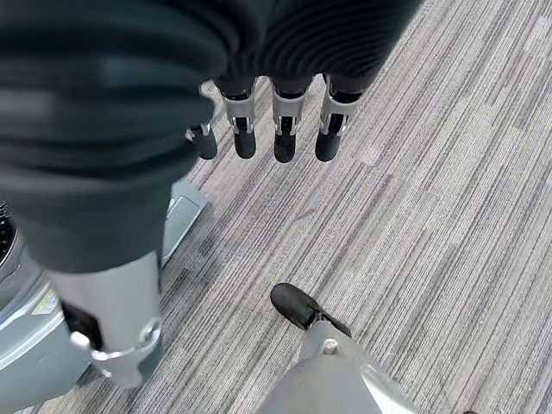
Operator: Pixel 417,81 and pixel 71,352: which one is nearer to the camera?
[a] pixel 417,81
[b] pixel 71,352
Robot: [b]
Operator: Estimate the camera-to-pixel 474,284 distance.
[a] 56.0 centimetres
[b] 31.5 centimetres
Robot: [a]
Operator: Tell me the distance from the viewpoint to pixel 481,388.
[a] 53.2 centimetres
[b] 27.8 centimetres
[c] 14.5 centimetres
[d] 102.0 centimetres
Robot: [a]
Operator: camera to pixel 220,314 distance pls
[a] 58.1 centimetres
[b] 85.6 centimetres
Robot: [a]
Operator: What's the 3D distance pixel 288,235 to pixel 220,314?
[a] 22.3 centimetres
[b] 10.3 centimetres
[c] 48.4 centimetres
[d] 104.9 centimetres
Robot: [a]
